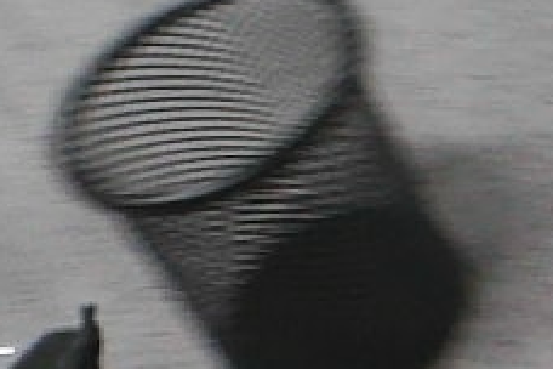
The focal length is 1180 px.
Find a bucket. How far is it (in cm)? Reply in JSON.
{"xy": [260, 192], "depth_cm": 28.2}
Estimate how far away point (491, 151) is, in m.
0.399
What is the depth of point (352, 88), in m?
0.296
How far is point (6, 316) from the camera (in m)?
0.415
